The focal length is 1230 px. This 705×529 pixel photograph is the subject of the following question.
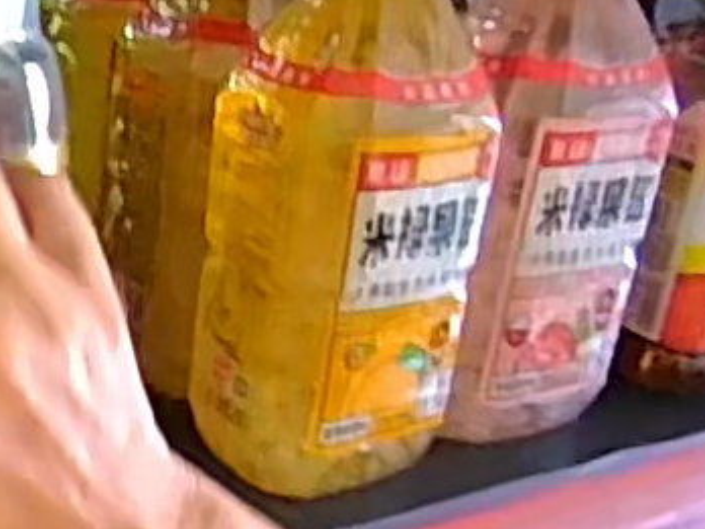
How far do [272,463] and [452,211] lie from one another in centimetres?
11.0

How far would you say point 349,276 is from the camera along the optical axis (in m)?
0.415

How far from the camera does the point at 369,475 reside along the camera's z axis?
46.3 centimetres

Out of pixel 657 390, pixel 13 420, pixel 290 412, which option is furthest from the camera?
pixel 657 390

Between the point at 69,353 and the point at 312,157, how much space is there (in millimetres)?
156

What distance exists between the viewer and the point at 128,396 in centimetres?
28.6

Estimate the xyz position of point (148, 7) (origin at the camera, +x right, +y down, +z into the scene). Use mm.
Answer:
(-82, -102, 493)

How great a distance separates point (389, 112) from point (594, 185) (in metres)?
0.115

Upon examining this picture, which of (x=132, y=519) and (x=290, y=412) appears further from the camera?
(x=290, y=412)

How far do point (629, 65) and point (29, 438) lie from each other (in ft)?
0.981

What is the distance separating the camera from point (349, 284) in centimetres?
41.6

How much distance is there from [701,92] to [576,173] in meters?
0.114

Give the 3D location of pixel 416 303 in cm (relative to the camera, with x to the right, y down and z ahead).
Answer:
(2.1, 1.4, 44.0)

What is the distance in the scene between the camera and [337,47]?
0.408m

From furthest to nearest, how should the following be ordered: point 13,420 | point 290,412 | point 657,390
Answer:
point 657,390 > point 290,412 > point 13,420

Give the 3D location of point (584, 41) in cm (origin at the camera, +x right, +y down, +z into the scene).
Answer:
(8.1, -7.9, 46.8)

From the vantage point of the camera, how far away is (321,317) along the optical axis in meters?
0.420

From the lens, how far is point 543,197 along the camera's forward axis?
0.468 metres

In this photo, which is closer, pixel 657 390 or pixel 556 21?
pixel 556 21

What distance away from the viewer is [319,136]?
407 millimetres

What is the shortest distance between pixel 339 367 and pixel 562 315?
114 millimetres

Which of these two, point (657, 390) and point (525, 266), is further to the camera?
point (657, 390)

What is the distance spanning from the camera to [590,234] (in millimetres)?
489
